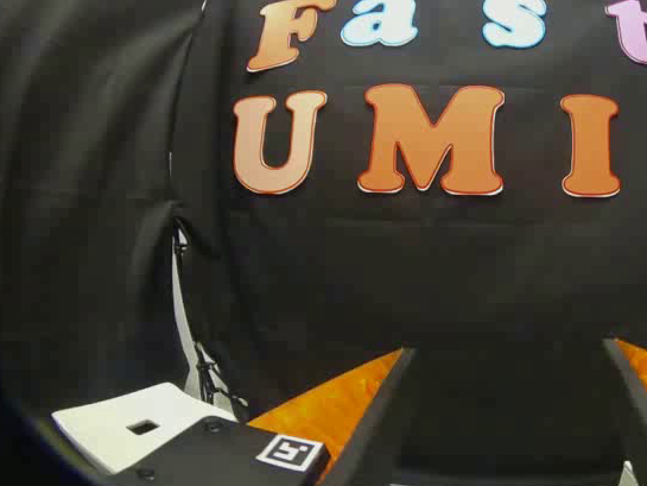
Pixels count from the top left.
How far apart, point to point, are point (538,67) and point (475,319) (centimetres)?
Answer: 88.8 centimetres.
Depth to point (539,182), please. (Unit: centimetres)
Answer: 92.8 centimetres.
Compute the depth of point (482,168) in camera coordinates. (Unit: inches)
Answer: 38.4 inches.
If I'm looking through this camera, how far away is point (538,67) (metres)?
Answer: 0.902 metres.
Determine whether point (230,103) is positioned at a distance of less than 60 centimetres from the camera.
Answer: No.
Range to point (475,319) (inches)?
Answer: 41.0 inches.
